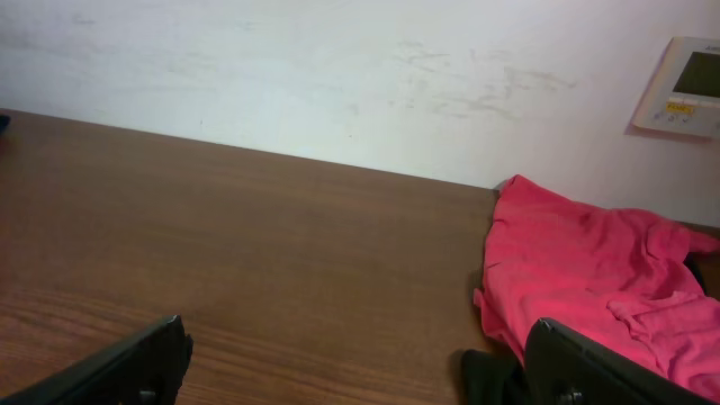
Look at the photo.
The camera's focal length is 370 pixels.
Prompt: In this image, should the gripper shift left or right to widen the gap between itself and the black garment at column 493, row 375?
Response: left

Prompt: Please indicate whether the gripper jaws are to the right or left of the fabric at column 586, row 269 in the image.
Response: left

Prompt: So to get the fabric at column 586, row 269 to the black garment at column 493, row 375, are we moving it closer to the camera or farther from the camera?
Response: closer

